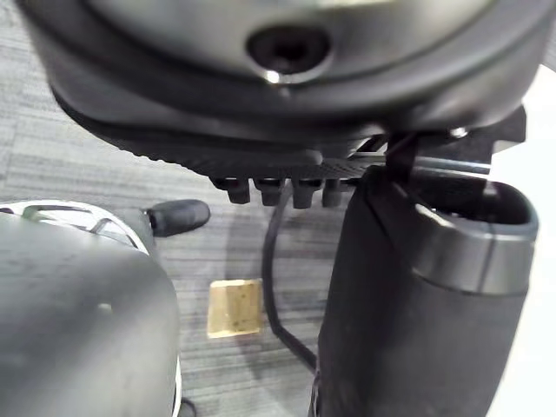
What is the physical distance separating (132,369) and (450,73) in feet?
0.45

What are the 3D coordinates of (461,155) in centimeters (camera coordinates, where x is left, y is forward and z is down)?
(-3.3, 4.9, -1.3)

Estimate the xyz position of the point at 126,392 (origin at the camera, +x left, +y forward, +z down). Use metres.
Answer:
(0.062, 0.098, 0.065)

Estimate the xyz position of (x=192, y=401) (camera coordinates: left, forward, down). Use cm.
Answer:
(21.3, 56.9, 39.5)

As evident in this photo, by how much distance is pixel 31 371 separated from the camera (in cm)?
7.4

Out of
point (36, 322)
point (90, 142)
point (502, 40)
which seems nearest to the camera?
point (502, 40)

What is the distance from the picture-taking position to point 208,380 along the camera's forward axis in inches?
22.78

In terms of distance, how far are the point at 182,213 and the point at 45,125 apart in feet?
0.96

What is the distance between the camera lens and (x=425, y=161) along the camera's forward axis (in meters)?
0.05

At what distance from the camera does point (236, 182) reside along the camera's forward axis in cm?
10.8

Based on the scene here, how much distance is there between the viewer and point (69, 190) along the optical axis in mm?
488

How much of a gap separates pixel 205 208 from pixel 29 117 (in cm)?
35.4

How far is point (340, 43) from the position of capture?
39mm

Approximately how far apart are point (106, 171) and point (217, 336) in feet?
1.36

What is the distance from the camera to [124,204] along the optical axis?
51.9cm

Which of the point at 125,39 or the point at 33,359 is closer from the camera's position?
the point at 125,39

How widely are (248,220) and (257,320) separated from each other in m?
0.24

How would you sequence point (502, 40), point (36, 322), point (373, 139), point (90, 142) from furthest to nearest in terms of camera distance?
point (90, 142)
point (36, 322)
point (373, 139)
point (502, 40)

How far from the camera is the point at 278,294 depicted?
2.051 feet

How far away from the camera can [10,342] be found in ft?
0.25

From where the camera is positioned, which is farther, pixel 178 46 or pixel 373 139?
pixel 373 139

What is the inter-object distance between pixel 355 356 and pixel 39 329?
102mm

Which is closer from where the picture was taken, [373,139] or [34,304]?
[373,139]
